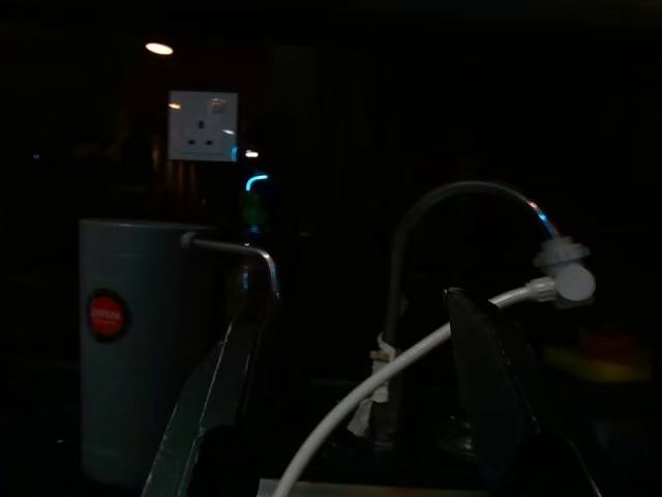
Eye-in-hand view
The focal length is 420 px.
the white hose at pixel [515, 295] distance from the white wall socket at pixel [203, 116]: 39.0 centimeters
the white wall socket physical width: 7.9 centimeters
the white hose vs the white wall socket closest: The white hose
